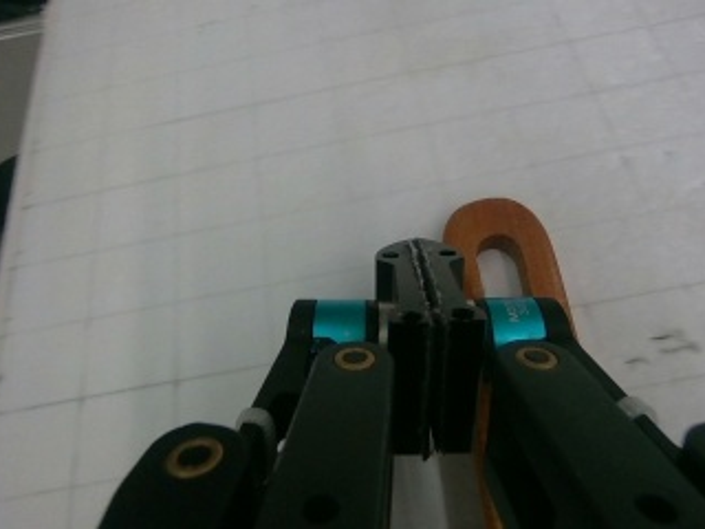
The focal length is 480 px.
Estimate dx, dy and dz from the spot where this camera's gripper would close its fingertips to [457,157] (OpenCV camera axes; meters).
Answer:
(0.016, -0.035, 0.016)

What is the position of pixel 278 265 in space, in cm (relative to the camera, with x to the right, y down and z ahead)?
(-1.8, 0.0, 12.1)

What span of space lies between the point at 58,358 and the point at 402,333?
0.09 meters

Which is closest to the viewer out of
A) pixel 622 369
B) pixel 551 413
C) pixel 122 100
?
pixel 551 413

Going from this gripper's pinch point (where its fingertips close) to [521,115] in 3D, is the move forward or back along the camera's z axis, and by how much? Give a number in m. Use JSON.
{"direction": "forward", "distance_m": 0.018}

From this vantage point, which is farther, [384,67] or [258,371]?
[384,67]

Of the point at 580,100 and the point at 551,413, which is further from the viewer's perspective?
the point at 580,100

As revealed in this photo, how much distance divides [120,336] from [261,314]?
36mm

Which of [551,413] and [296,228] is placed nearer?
[551,413]

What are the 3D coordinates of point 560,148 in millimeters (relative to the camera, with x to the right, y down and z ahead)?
(55, -30, 124)

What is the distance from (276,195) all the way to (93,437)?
0.238 ft

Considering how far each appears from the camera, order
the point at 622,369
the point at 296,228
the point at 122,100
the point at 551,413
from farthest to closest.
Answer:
the point at 122,100, the point at 296,228, the point at 622,369, the point at 551,413

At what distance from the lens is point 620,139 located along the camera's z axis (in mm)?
123

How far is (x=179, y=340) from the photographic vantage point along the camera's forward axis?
11.7 centimetres

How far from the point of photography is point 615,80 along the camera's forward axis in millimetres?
131

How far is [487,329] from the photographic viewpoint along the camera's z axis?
74mm

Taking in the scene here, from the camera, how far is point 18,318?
126mm

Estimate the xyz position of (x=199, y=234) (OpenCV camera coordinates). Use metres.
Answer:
(-0.041, -0.008, 0.129)

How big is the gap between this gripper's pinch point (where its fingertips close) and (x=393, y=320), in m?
0.04

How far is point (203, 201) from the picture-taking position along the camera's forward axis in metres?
0.13

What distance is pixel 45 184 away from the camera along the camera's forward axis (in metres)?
0.14

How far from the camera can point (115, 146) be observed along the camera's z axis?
146 mm

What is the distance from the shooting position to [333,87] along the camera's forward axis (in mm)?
144

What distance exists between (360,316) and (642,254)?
0.07 metres

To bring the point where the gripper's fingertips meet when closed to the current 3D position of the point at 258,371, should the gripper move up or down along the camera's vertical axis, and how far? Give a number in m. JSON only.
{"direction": "down", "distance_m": 0.018}

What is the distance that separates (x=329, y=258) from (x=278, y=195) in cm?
2.5

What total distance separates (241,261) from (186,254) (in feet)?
0.05
